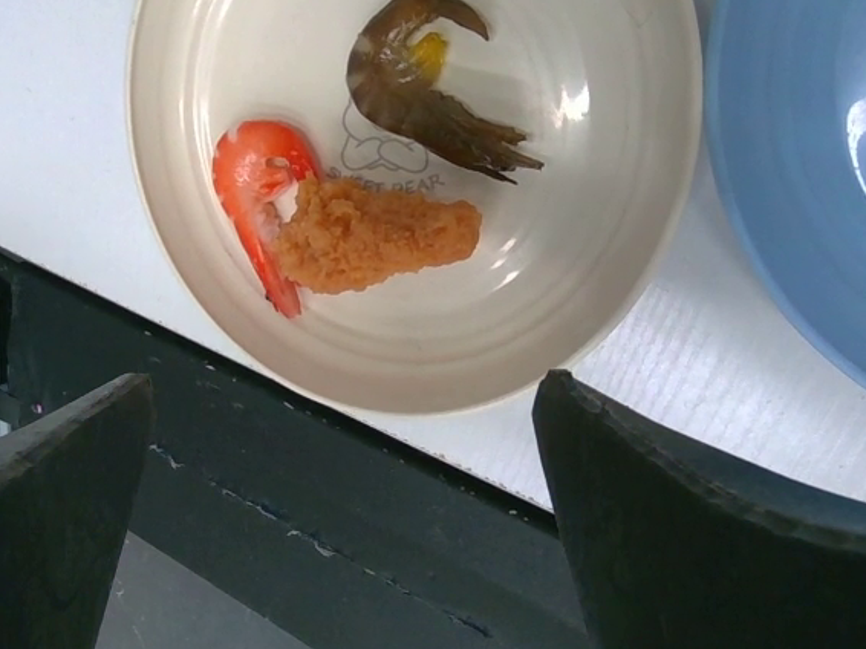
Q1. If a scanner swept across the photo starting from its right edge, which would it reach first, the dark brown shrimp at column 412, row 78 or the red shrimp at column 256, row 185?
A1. The dark brown shrimp.

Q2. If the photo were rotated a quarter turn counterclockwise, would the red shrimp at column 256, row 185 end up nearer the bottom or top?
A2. Bottom.

